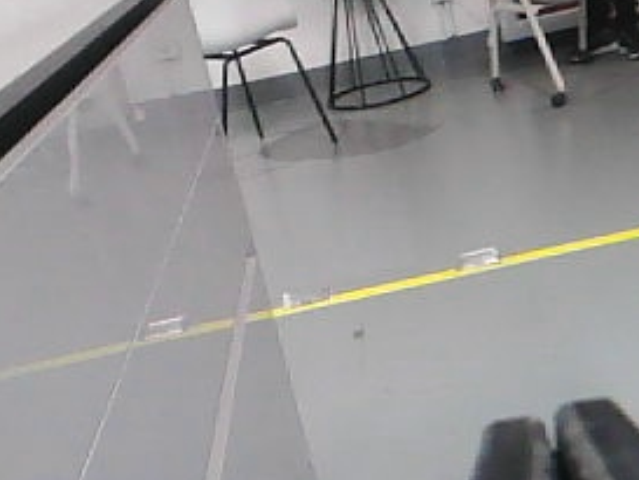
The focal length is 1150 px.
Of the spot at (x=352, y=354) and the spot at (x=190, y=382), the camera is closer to the spot at (x=190, y=382).
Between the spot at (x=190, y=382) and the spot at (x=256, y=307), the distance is 0.51m.
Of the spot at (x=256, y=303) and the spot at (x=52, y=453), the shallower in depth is the spot at (x=52, y=453).
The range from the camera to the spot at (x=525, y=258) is 2.66m.
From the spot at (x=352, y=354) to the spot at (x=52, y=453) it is 1.71m.
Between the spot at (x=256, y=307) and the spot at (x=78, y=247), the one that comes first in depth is the spot at (x=78, y=247).
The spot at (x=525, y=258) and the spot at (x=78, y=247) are 1.95m apart.
